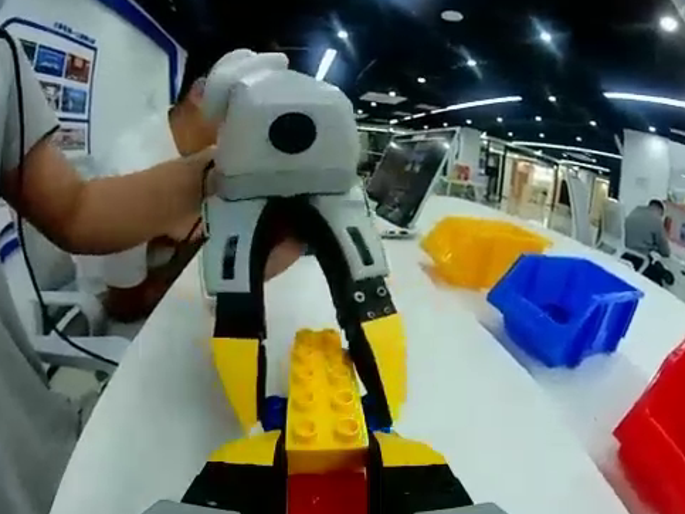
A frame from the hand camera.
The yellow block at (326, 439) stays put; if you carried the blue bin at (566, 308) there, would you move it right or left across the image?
Left.
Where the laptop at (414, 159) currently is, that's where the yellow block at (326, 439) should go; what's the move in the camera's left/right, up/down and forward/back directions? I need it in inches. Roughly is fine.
8 inches to the right, 15 inches up, 21 inches forward.
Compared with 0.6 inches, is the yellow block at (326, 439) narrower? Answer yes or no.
No.
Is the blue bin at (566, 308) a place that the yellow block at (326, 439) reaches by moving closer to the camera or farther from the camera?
Farther.
